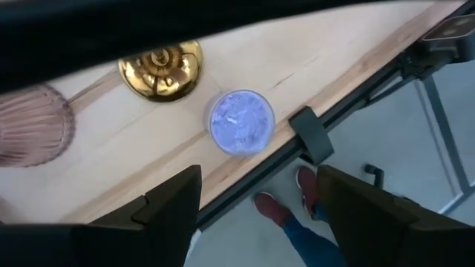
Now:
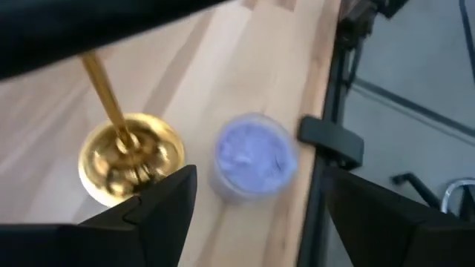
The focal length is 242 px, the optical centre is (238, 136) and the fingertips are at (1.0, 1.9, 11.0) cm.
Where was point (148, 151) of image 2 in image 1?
[174, 64]
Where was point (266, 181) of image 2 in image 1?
[236, 142]
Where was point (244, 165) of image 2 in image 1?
[230, 123]
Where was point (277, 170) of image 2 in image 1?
[249, 140]
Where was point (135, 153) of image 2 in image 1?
[165, 67]
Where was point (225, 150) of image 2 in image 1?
[225, 105]
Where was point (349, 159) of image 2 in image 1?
[310, 156]
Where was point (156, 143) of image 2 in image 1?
[181, 56]
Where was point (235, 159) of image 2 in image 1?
[226, 116]
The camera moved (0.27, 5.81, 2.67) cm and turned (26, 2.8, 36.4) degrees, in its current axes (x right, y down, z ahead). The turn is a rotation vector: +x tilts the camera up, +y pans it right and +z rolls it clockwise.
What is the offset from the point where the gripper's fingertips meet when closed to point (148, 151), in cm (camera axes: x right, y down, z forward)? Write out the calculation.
Same point in image 1: (174, 64)
Lens distortion: small
With the camera's turn undone = (174, 64) rotated by (-26, -2.8, -36.4) degrees = (165, 226)
Parallax in y = 226 - 151 = 75 px
Pixels from centre = 226 - 136 = 90 px
Depth = (focal length * move down - pixels from centre * move ahead) / parallax = (242 * 5.81 - 90 * 2.67) / 75 = (1406.02 - 240.3) / 75 = 1165.72 / 75 = 15.5 cm
Right of the camera = (x - centre x) * depth / focal length = (148 - 238) * 15.5 / 242 = -5.8 cm
Down from the camera = (y - centre y) * depth / focal length = (151 - 136) * 15.5 / 242 = 1.0 cm
Offset = (right, down, depth) - fingertips = (-5.8, 1.0, 15.5) - (1.0, 1.9, 11.0) = (-6.8, -0.9, 4.5) cm
Between the fingers? no
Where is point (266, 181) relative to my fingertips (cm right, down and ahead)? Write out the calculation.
Same point in image 1: (236, 142)
Lens distortion: small
With the camera's turn undone = (236, 142) rotated by (-26, -2.8, -36.4) degrees = (265, 257)
Parallax in y = 257 - 181 = 76 px
Pixels from centre = 257 - 136 = 121 px
Depth = (focal length * move down - pixels from centre * move ahead) / parallax = (242 * 5.81 - 121 * 2.67) / 76 = (1406.02 - 323.07) / 76 = 1082.95 / 76 = 14.2 cm
Right of the camera = (x - centre x) * depth / focal length = (266 - 238) * 14.2 / 242 = 1.6 cm
Down from the camera = (y - centre y) * depth / focal length = (181 - 136) * 14.2 / 242 = 2.6 cm
Offset = (right, down, depth) - fingertips = (1.6, 2.6, 14.2) - (1.0, 1.9, 11.0) = (0.6, 0.7, 3.2) cm
Between the fingers? no
